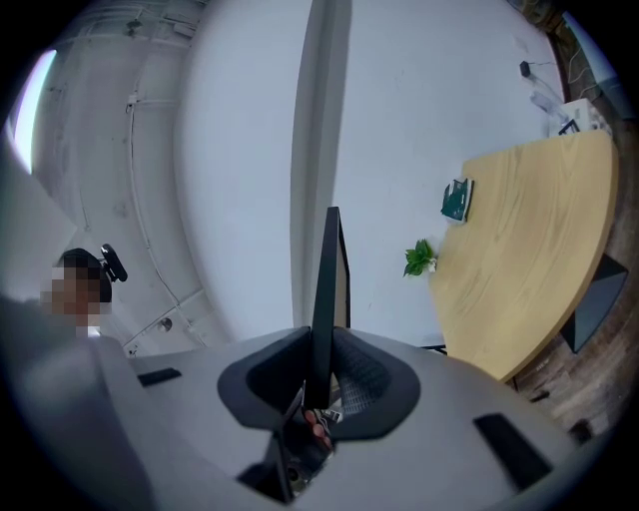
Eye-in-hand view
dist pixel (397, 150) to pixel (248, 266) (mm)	1211
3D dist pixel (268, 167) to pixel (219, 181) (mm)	505
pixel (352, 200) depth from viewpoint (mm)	744
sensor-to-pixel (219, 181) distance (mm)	890
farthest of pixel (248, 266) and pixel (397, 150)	pixel (248, 266)
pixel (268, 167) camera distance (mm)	684
